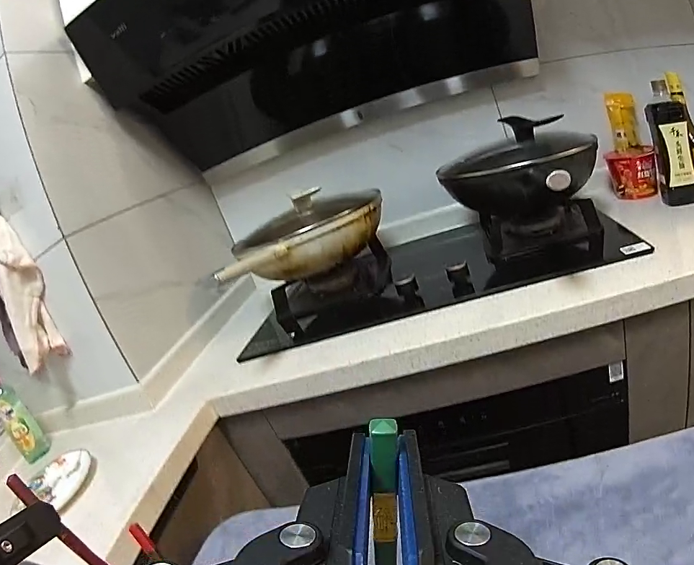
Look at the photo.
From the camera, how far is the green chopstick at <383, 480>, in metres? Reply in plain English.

The green chopstick at <383, 480> sits 0.104 m from the camera.

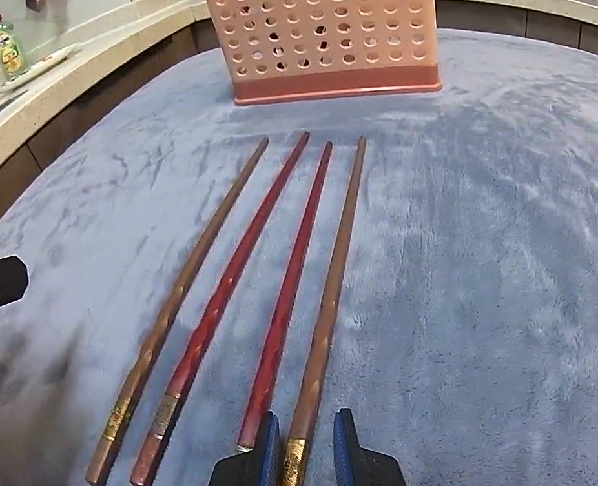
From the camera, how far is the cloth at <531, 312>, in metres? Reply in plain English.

The cloth at <531, 312> sits 0.140 m from the camera.

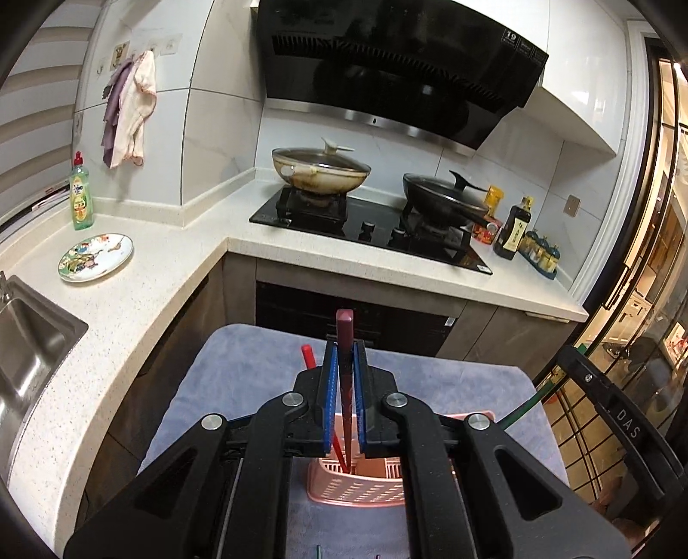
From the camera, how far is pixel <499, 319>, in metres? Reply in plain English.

Pixel <499, 319> sits 0.739 m from the camera.

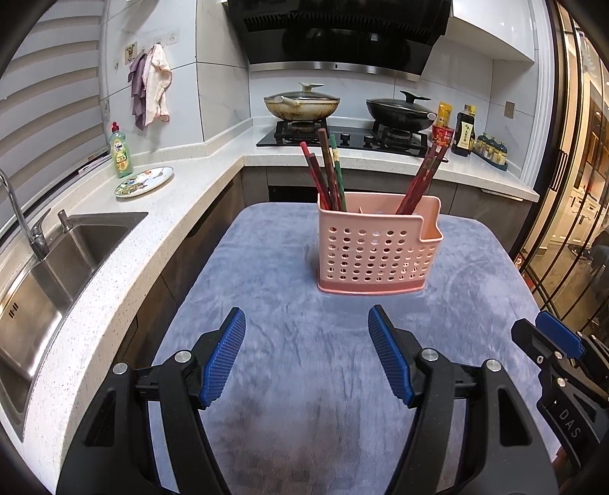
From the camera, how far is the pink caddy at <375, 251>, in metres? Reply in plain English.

The pink caddy at <375, 251> sits 0.309 m from the camera.

